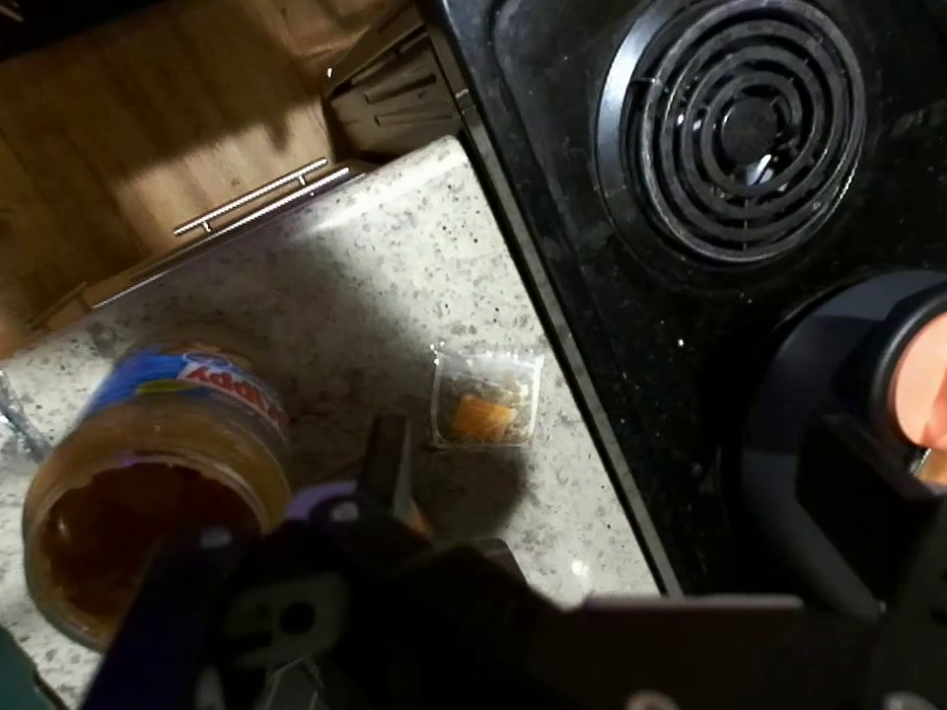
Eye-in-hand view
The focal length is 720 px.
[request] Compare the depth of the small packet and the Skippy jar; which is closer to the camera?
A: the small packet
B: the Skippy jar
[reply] B
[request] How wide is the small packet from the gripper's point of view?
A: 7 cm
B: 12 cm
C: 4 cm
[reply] A
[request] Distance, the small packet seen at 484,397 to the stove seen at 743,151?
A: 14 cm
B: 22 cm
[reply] B
